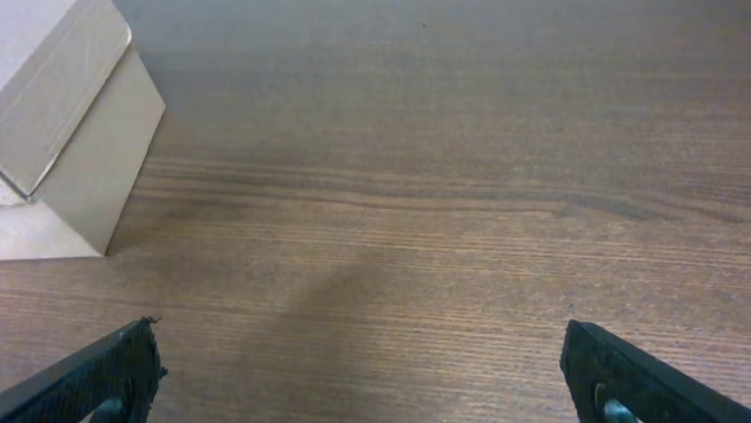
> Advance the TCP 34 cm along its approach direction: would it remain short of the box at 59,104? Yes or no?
No.
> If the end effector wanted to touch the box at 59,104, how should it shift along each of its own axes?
Left 15.8 cm, then up 2.1 cm, then forward 14.0 cm.
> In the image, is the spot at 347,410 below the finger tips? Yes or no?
Yes.
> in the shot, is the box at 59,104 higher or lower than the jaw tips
Higher.
